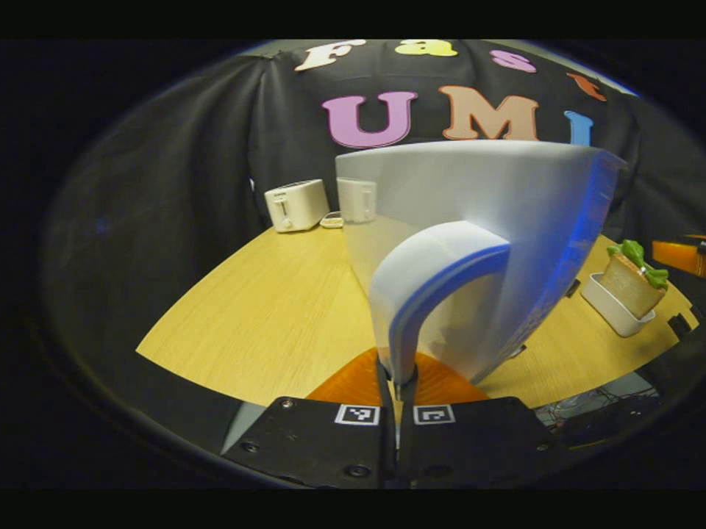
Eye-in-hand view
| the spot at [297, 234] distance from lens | 65.0 cm. |
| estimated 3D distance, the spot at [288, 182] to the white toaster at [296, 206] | 24.4 cm. |
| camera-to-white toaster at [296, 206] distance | 61.7 cm. |
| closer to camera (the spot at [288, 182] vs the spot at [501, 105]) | The spot at [501, 105]. |
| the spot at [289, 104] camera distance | 61.7 cm. |
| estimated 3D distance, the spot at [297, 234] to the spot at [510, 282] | 62.7 cm. |
